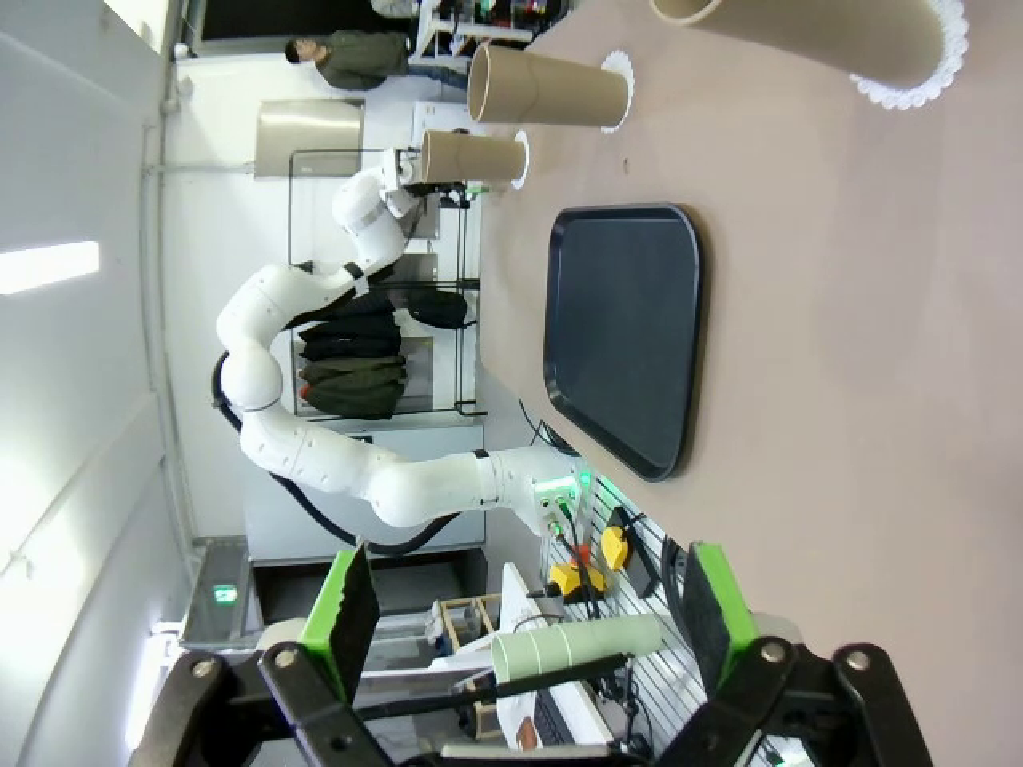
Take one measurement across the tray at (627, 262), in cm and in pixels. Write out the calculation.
True size ≈ 26.4 cm
Edges: (616, 456), (629, 207)
Size in pixels = sqrt((629 - 616)^2 + (456 - 207)^2) = 249 px
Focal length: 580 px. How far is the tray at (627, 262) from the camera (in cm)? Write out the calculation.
Depth = focal length * true size / size in pixels = 580 * 26.4 / 249 = 61.5 cm
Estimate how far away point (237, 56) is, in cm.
342.7
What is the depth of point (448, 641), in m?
3.294
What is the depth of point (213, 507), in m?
4.303
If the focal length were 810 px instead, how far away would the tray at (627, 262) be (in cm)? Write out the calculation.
Depth = focal length * true size / size in pixels = 810 * 26.4 / 249 = 85.9 cm
